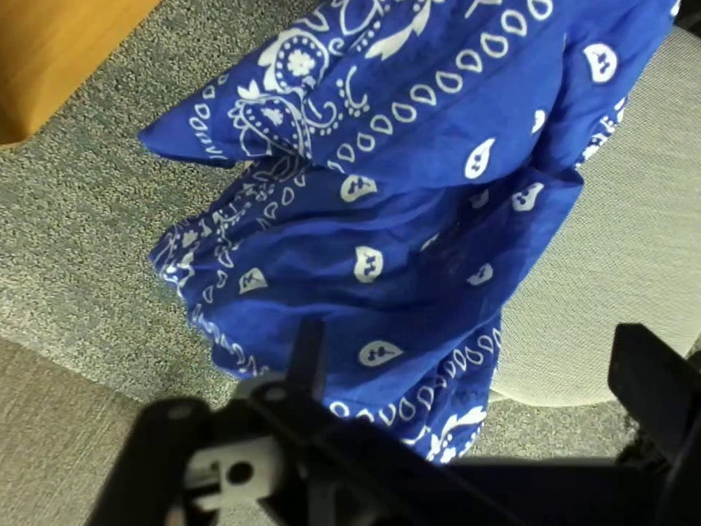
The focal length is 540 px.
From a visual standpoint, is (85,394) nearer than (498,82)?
No

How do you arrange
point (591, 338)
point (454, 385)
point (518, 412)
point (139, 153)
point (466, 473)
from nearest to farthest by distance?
1. point (466, 473)
2. point (454, 385)
3. point (591, 338)
4. point (139, 153)
5. point (518, 412)

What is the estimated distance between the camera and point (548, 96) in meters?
0.20

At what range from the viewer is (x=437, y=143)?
0.618 ft

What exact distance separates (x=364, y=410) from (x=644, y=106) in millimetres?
505

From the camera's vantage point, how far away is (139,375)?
1.08 metres

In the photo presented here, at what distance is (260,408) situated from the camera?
0.11 m

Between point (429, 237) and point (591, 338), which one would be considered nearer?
point (429, 237)

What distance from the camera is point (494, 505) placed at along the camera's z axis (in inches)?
2.90

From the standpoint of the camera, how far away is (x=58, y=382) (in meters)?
1.05

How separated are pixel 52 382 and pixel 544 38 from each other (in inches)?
43.98

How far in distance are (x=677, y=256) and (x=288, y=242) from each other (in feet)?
1.79

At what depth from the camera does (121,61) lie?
0.91 metres

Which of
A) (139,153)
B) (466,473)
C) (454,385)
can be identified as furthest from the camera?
(139,153)

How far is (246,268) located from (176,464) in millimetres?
130

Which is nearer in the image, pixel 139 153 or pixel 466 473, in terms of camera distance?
pixel 466 473

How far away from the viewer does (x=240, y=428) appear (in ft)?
0.36

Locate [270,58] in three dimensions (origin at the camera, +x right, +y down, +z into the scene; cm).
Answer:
(-3.2, -8.1, 21.5)

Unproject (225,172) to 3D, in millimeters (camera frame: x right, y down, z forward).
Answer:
(-227, -165, 991)

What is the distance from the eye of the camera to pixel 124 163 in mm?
958

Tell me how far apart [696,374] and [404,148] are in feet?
0.37

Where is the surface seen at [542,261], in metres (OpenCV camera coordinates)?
(0.205, -0.001, 0.567)

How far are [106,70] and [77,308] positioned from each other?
1.421ft
